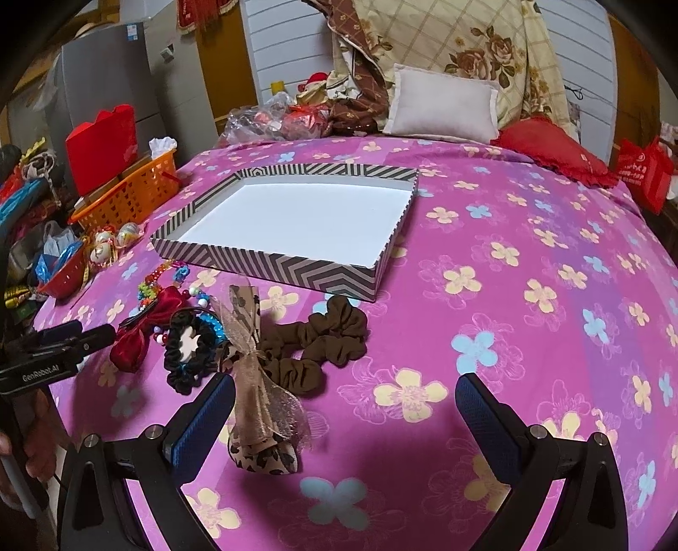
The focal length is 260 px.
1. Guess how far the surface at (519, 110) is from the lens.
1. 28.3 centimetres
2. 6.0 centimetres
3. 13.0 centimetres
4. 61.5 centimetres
4. 61.5 centimetres
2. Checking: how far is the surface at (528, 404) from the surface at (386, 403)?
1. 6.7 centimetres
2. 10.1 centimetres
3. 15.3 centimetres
2. 10.1 centimetres
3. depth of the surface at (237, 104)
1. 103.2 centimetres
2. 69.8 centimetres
1. 103.2 centimetres
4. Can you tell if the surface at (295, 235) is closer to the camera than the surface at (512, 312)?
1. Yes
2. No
2. No
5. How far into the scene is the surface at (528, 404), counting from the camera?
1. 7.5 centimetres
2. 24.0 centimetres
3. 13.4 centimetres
3. 13.4 centimetres
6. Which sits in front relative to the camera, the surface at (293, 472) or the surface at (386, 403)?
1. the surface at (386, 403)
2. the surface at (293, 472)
2. the surface at (293, 472)
